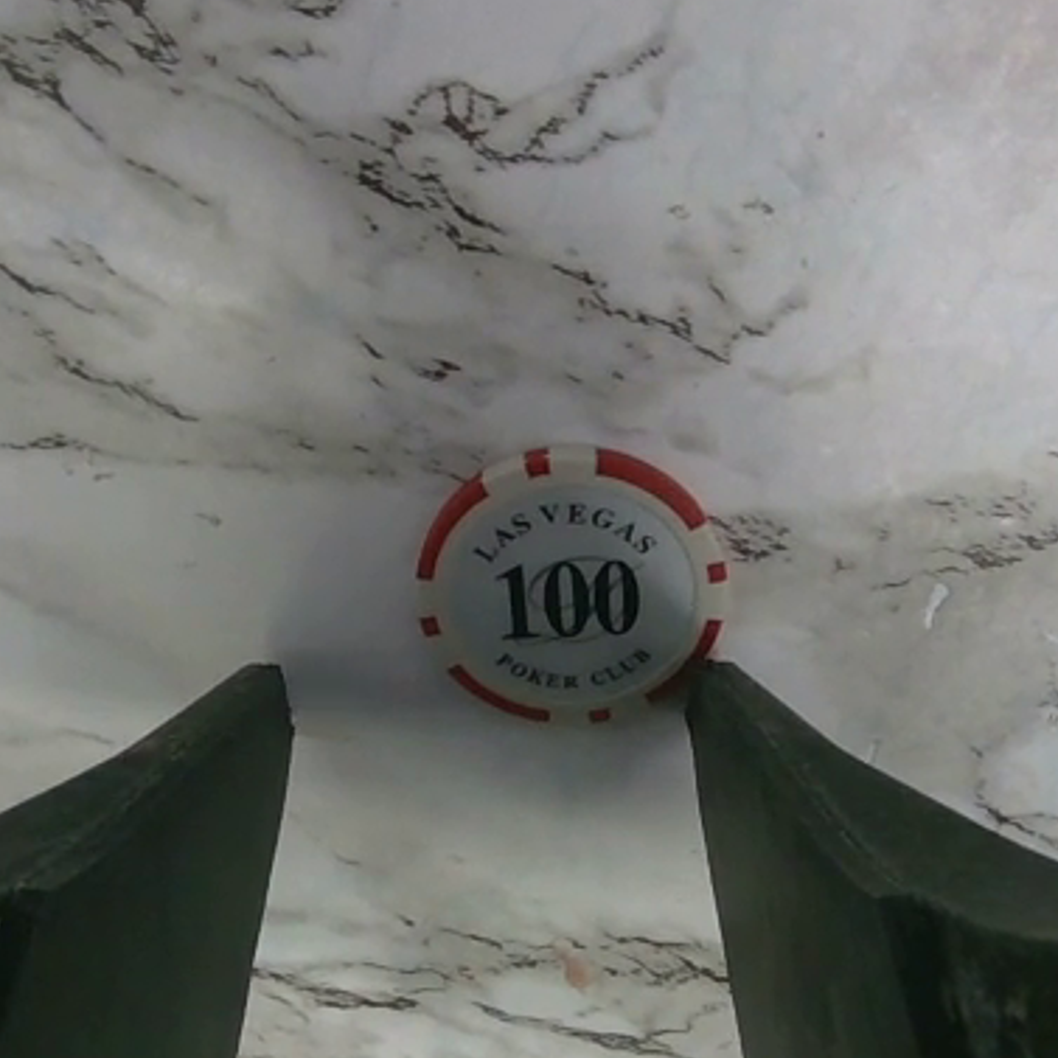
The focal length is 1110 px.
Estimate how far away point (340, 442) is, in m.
0.137
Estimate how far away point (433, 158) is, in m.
0.121
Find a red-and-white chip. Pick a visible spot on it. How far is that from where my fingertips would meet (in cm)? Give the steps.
Where the fingertips would meet: pixel (490, 690), depth ≈ 14.9 cm
Red-and-white chip: pixel (573, 568), depth ≈ 14.4 cm
Ahead = object depth − fingertip depth = 14.4 − 14.9 = -0.5 cm
Right of the fingertips ≈ 1.1 cm
Down from the fingertips ≈ -1.7 cm
Total distance = √(ahead² + right² + down²) = √((-0.5)² + 1.1² + (-1.7)²) = 2.1 cm
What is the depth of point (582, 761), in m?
0.158
